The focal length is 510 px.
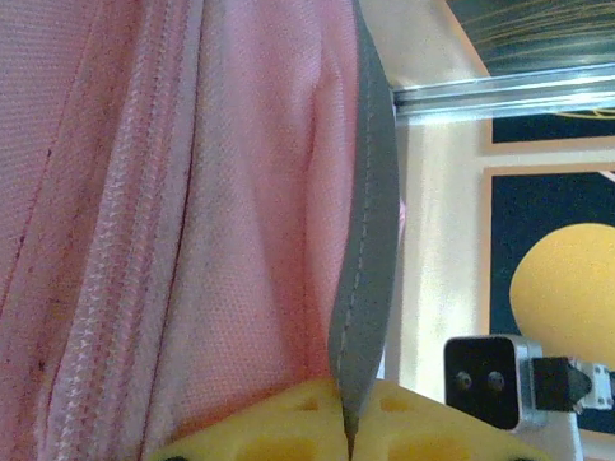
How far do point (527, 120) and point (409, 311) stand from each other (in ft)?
0.978

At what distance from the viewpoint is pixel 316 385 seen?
0.284 ft

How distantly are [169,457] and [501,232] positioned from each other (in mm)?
636

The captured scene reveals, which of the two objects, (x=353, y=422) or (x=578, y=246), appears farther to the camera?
(x=578, y=246)

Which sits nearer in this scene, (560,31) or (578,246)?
(560,31)

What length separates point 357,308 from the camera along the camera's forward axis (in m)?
0.087

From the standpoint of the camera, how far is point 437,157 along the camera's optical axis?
686 mm

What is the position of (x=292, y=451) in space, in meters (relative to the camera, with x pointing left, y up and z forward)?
(0.002, -0.031, 0.072)

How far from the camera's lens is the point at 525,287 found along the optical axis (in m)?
0.624

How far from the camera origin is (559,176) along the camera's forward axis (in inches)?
24.02

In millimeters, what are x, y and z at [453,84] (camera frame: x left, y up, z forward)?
(-194, 193, 651)

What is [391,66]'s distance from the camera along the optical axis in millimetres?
601

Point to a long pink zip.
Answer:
[111,334]

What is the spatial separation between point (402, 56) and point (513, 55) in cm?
12.4

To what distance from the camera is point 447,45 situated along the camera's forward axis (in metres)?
0.531

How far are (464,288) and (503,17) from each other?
343 millimetres

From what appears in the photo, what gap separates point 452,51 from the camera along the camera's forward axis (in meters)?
0.550

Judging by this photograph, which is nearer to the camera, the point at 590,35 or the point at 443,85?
the point at 590,35
